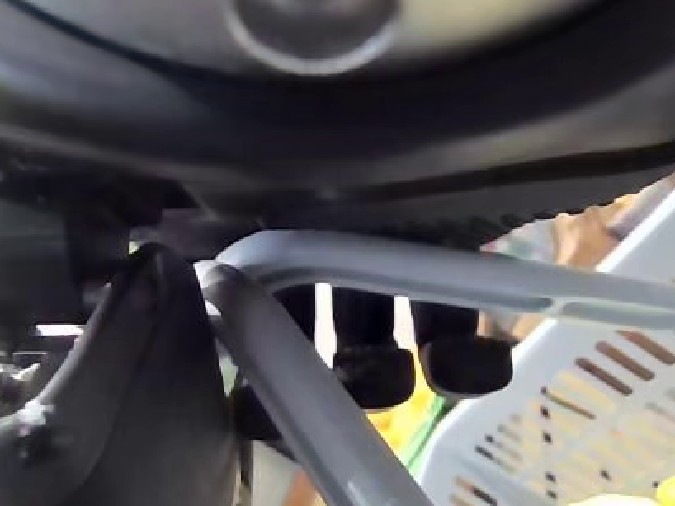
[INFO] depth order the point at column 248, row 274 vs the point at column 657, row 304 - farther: The point at column 657, row 304
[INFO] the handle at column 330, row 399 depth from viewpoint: 7.5 cm
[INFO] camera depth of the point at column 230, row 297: 7.8 cm
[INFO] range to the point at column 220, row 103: 5.0 cm
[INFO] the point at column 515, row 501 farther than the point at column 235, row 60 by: 25.2 cm
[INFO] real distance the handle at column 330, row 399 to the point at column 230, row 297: 2.3 cm
